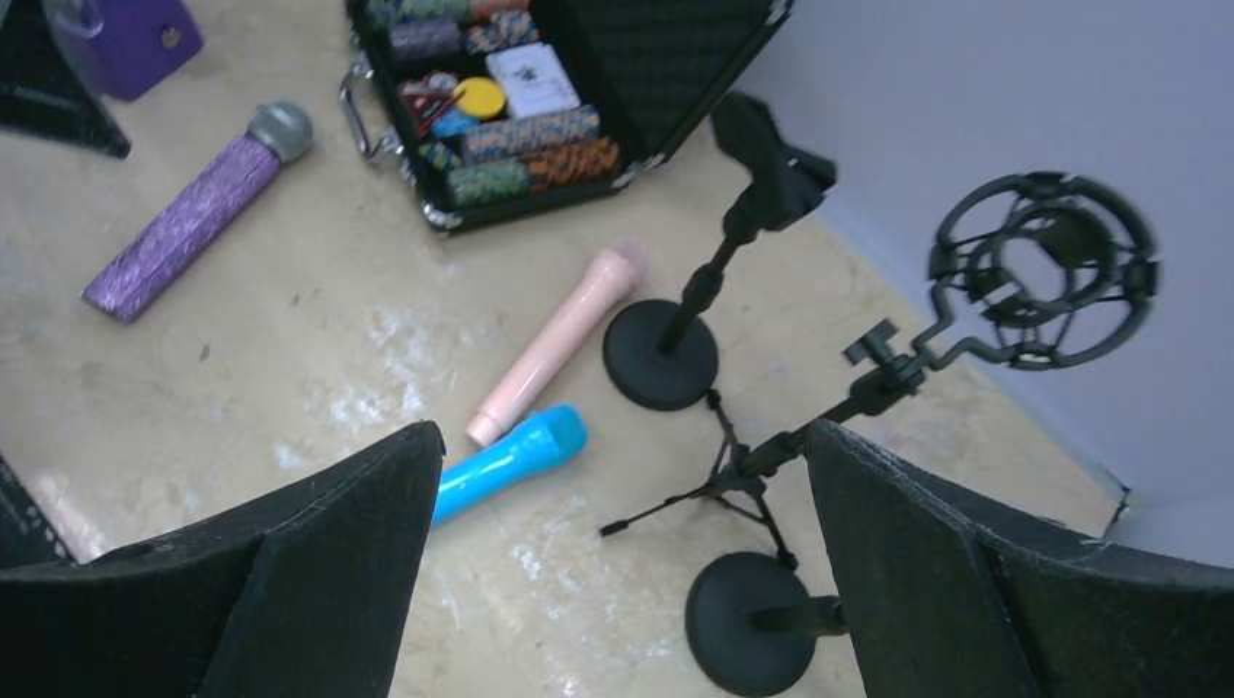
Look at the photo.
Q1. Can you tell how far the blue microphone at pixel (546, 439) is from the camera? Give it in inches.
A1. 19

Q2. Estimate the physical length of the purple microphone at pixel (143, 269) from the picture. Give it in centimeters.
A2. 23

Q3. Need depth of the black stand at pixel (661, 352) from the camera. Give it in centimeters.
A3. 58

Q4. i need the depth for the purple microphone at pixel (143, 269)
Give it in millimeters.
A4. 486

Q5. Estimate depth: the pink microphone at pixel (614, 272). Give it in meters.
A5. 0.57

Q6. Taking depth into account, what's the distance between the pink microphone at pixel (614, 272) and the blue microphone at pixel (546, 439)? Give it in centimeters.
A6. 17

